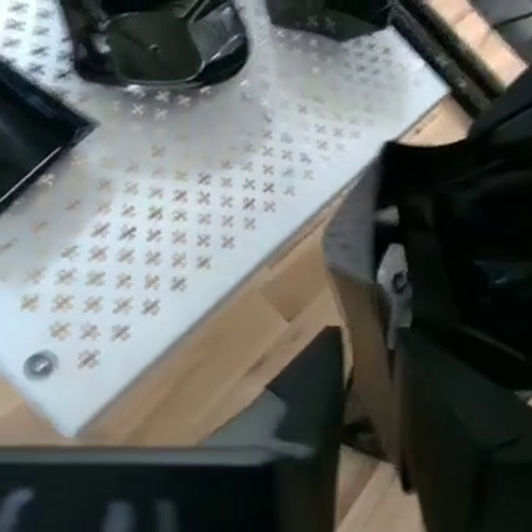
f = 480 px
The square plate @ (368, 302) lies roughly 1.4cm from the fingertips.
